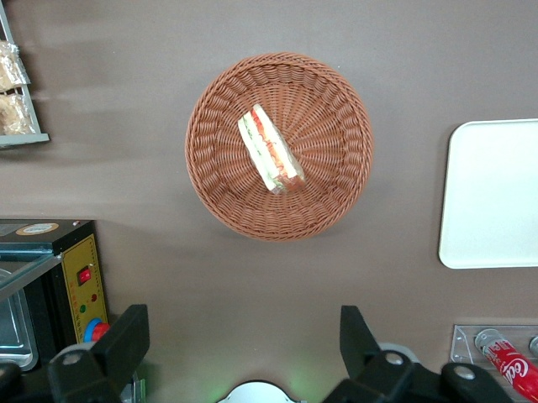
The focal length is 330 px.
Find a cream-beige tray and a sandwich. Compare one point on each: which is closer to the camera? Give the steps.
Cream-beige tray: at (497, 193), depth ≈ 56.7 cm
Sandwich: at (270, 150), depth ≈ 46.3 cm
Compare the depths: 46.3 < 56.7
Closer to the camera: sandwich
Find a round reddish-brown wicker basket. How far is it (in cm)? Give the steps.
Location: (209, 193)
Edges: (185, 146), (372, 146)
Apparent size = 372 - 185 = 187 px
Physical size ≈ 29.1 cm
Depth = focal length · physical size / apparent size = 330 · 29.1 / 187 = 51.4 cm
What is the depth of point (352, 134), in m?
0.517
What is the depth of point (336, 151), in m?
0.546
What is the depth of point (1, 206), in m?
0.609
